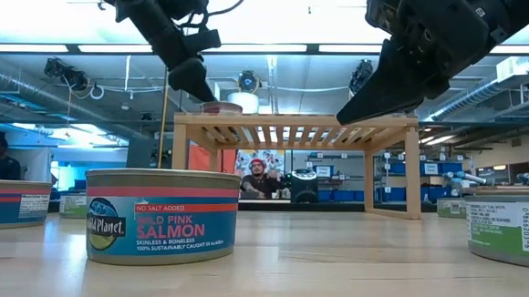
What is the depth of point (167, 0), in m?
0.50
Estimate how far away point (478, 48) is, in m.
0.18
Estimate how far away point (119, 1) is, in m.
0.47
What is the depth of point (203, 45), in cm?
51.6
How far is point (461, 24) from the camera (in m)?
0.18
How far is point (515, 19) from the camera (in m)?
0.24
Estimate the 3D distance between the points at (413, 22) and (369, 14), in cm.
5.9
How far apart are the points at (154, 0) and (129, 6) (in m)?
0.04
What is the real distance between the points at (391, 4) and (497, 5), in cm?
8.1
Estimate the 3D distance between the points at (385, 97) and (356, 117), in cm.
3.1
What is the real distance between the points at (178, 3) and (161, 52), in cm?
8.6
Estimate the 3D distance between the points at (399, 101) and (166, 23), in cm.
41.3
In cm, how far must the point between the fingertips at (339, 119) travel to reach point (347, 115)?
1.0
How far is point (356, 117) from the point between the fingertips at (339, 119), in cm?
1.8
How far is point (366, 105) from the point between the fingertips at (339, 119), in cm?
2.9
